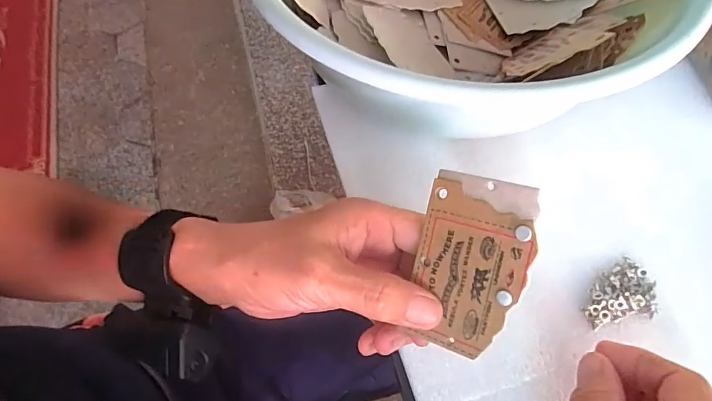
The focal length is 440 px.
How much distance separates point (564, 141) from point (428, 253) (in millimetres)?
150

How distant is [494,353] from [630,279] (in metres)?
0.100

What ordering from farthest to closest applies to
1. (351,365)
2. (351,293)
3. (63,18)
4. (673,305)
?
(63,18) → (351,365) → (673,305) → (351,293)

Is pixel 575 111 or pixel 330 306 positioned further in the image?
pixel 575 111

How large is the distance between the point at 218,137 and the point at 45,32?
787 mm

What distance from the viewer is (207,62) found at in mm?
1342

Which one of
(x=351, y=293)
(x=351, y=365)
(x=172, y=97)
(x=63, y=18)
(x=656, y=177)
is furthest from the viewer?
(x=63, y=18)

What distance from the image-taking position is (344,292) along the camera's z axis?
0.205 m

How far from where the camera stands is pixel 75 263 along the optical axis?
0.265 m

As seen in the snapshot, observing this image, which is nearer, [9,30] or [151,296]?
[151,296]

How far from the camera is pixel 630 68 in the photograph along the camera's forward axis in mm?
219

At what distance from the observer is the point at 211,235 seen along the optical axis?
242mm

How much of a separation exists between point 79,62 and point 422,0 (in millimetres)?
1441

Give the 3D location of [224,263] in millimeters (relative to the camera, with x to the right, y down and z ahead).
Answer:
(-68, 32, 225)

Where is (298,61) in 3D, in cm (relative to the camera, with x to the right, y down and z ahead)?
(-17.8, -43.5, 135.9)

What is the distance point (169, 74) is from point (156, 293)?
1.304m

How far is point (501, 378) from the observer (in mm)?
250

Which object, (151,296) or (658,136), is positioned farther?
(658,136)

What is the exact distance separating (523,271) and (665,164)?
188mm

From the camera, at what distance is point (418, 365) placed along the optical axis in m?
0.250

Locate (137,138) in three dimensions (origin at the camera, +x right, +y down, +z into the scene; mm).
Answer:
(-595, -169, 1185)

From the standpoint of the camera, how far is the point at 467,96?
0.220m

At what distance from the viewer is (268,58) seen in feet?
4.455
